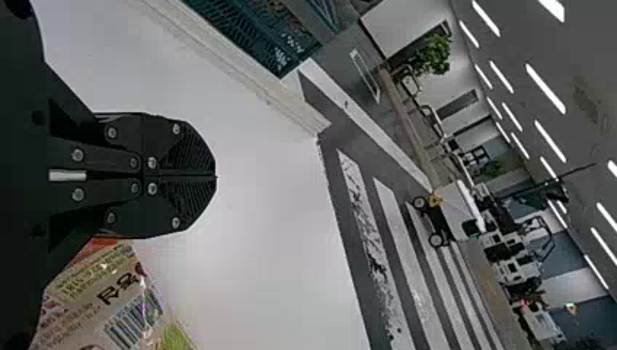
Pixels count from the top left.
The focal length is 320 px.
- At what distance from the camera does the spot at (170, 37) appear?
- 43cm
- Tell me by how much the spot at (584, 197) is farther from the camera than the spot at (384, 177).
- 354cm
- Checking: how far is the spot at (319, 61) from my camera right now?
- 400cm
